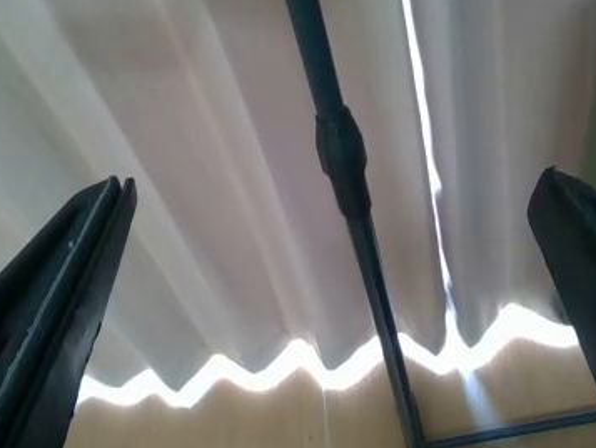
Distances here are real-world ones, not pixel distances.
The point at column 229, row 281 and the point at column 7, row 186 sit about 15.2 inches from each other.
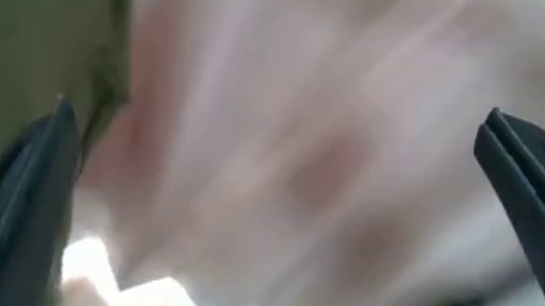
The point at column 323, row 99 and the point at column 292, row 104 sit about 1.6 inches from each other.
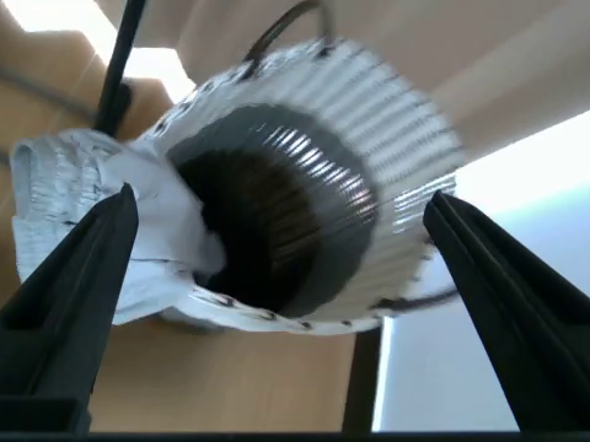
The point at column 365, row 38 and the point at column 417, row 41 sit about 3.1 inches from each other.
